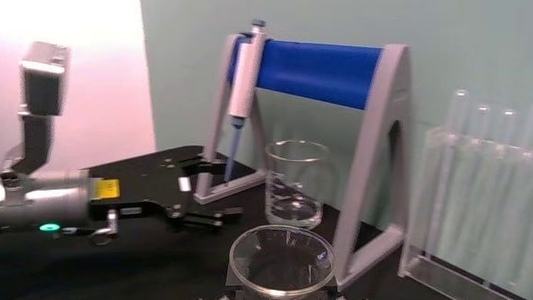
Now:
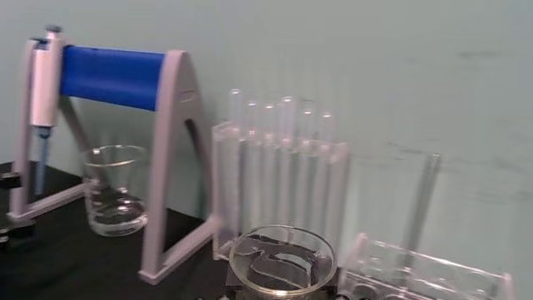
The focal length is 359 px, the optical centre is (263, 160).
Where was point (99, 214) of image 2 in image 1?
[277, 207]
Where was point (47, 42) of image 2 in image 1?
[252, 36]
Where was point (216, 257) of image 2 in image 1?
[401, 274]
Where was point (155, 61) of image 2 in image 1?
[370, 56]
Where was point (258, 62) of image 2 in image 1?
[486, 59]
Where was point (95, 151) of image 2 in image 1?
[278, 144]
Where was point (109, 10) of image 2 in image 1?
[305, 5]
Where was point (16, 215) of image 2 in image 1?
[201, 196]
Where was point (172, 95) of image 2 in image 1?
[388, 93]
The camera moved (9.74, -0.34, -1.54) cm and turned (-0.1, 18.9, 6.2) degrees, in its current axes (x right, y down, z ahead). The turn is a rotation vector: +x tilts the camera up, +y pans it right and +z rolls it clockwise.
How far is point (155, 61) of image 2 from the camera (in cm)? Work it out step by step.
In image 1: (370, 56)
Lens distortion: small
Without the rotation = (370, 56) rotated by (0.1, -18.9, -6.2) degrees = (237, 55)
Shift in x = 237 - 155 = 82 px
Pixels from centre = 237 - 263 = -26 px
Depth = (focal length * move right - pixels from centre * move ahead) / shift = (359 * 9.74 - (-26) * (-1.54)) / 82 = (3496.66 - 40.04) / 82 = 3456.62 / 82 = 42.2 cm
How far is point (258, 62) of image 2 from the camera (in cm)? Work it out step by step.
In image 1: (486, 59)
Lens distortion: small
Without the rotation = (486, 59) rotated by (0.1, -18.9, -6.2) degrees = (336, 56)
Shift in x = 336 - 258 = 78 px
Pixels from centre = 336 - 263 = 73 px
Depth = (focal length * move right - pixels from centre * move ahead) / shift = (359 * 9.74 - 73 * (-1.54)) / 78 = (3496.66 - (-112.42)) / 78 = 3609.08 / 78 = 46.3 cm
